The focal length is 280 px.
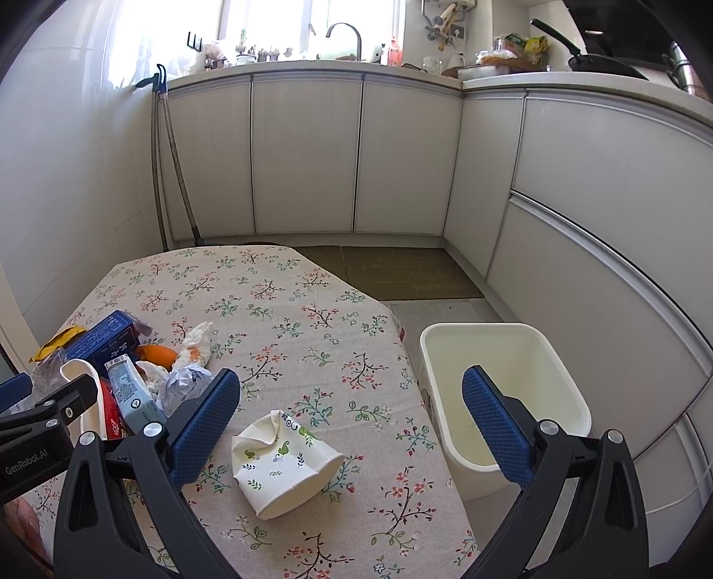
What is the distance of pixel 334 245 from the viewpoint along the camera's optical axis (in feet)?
3.84

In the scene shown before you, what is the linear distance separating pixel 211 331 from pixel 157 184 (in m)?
0.73

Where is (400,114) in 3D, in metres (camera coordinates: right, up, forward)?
(0.182, 0.672, 0.853)

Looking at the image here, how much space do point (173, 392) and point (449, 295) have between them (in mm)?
895

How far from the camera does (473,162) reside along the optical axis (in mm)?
849

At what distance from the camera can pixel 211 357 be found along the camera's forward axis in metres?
0.31

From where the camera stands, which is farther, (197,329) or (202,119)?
(202,119)

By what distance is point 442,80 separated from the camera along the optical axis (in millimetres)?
759

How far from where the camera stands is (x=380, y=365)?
12.45 inches

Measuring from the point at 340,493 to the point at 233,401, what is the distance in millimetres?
162

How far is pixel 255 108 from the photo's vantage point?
77.7 cm

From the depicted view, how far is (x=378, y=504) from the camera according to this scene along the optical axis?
0.596ft

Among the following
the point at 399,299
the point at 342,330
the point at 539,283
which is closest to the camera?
the point at 342,330

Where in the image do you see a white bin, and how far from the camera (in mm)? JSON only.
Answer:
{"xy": [529, 371], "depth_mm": 376}

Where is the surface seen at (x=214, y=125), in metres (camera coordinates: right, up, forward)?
(-0.506, 0.625, 0.784)

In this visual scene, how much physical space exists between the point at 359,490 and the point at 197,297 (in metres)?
0.36

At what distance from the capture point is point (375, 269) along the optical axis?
1.04m

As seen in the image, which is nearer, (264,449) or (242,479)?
(242,479)

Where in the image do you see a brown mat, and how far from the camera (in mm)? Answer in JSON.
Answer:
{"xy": [400, 271], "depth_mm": 1044}
